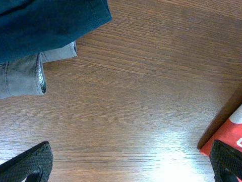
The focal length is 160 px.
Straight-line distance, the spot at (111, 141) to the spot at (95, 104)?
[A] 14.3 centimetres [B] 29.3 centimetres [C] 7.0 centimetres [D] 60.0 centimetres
C
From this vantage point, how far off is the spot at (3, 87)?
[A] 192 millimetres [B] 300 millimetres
A
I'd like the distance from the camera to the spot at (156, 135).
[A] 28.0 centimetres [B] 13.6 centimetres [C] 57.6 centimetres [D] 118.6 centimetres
A
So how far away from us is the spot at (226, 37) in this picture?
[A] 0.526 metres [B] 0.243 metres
B
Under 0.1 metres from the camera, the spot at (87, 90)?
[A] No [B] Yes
A
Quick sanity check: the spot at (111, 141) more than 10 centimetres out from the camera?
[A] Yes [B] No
A
